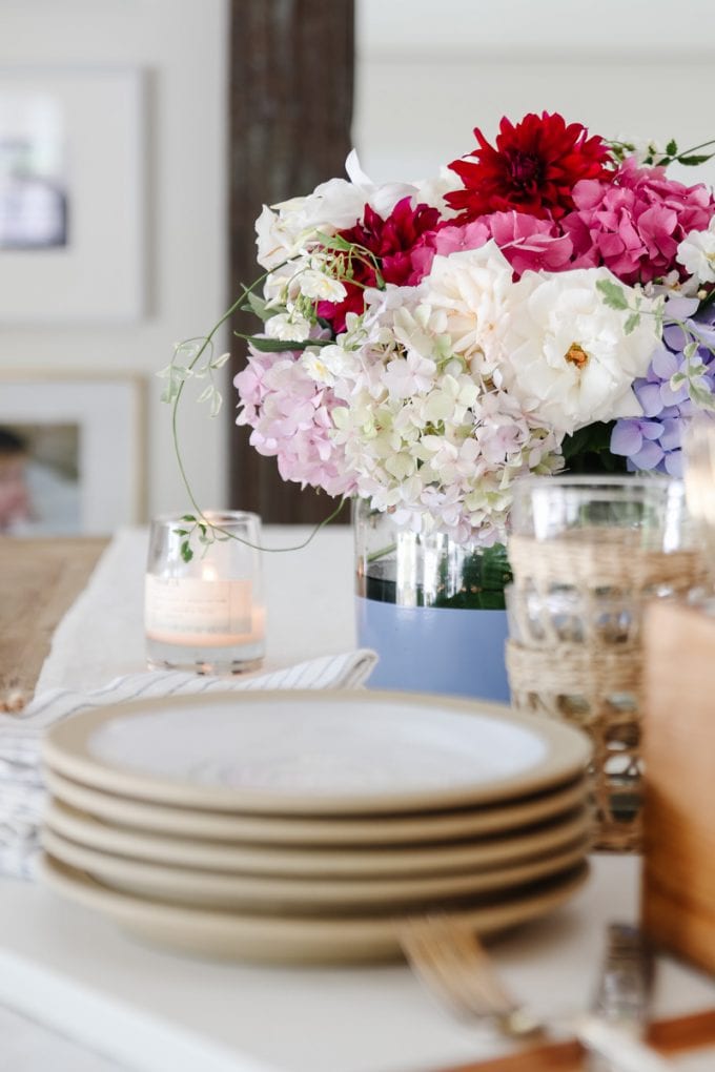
**Question:** Compare the depth of the beige plate seen at x=293, y=928 and the red dahlia seen at x=530, y=167. Which is farther?
**Answer:** the red dahlia

**Question:** i need the depth for the stack of plate seen at x=313, y=820
**Answer:** roughly 0.99 metres

**Question:** How far is the glass vase seen at x=430, y=609 from where the picture was taken?
**Answer:** roughly 1.47 metres

